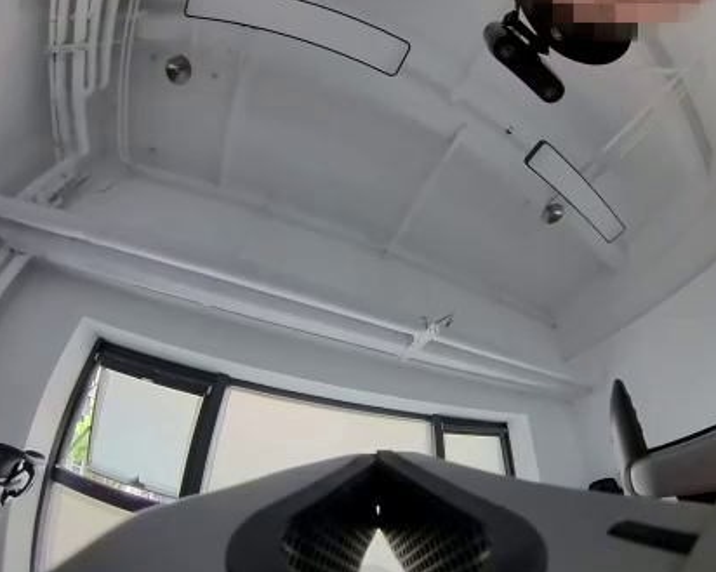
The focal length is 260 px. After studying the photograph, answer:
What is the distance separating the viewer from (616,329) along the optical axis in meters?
2.220

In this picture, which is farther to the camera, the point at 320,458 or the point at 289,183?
the point at 289,183

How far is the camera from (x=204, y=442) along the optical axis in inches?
48.67

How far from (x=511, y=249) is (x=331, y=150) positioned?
77.60 inches

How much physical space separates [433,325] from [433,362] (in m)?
0.461

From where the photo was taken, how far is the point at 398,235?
2.308 m

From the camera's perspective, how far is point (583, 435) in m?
2.078

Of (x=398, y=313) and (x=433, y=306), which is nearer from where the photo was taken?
(x=398, y=313)

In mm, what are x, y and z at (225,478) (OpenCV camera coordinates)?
(-810, 1106, 1205)

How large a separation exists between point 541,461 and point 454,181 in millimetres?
2601

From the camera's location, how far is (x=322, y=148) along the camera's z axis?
6.505 feet

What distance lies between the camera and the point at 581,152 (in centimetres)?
177.2

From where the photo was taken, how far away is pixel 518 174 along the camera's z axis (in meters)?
1.949

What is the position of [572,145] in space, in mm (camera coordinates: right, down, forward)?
(1785, -1278, 1757)

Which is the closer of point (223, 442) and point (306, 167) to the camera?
point (223, 442)

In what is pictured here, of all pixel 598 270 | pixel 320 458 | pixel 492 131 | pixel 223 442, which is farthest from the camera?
pixel 598 270

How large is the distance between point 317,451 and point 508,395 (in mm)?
1775

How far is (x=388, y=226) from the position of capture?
2.419 metres

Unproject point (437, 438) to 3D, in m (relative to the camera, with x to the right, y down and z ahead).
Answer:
(0.632, 1.214, 1.810)

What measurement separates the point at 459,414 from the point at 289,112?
2738mm

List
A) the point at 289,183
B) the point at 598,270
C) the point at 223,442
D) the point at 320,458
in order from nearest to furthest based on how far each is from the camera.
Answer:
the point at 223,442
the point at 320,458
the point at 289,183
the point at 598,270

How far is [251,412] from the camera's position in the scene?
1539 mm

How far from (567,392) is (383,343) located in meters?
2.332
